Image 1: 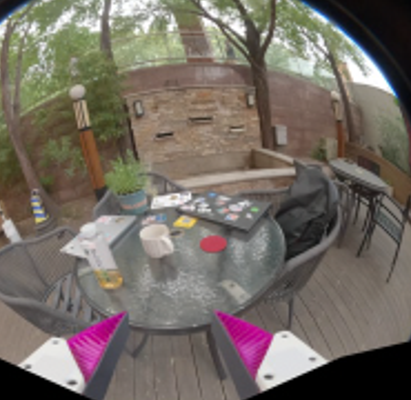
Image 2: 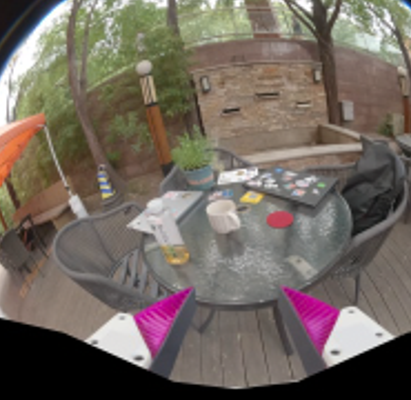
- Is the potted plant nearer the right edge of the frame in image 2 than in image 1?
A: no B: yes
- B
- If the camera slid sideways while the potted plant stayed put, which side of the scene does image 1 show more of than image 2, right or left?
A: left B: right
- B
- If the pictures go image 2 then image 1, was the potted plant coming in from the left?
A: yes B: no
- B
